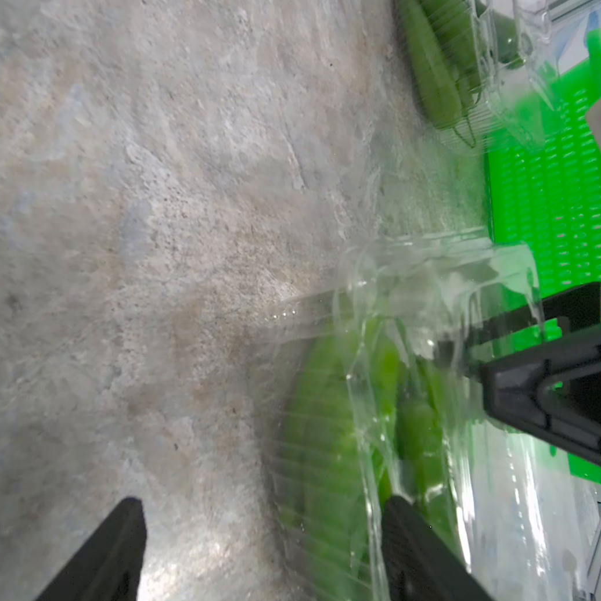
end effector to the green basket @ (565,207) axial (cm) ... 24
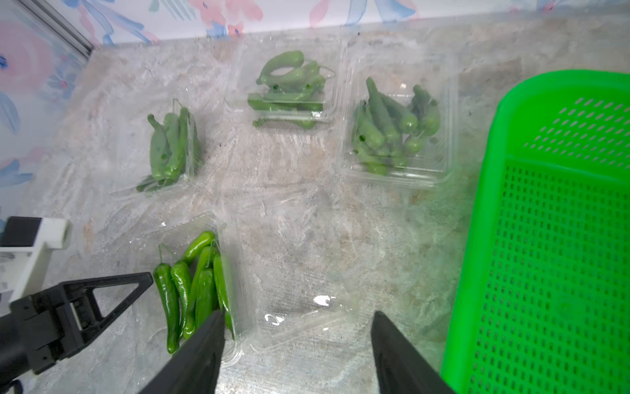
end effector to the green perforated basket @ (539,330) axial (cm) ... 9
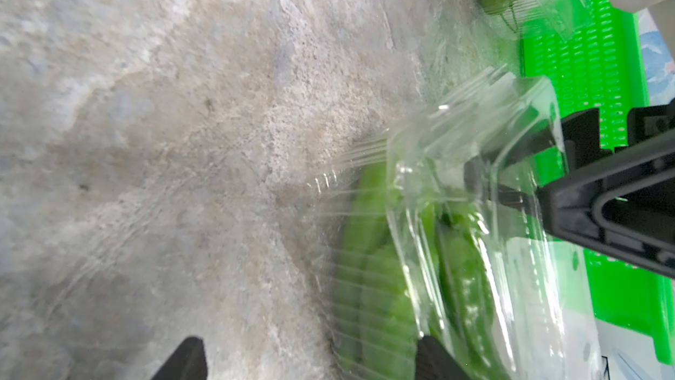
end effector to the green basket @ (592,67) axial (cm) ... 28
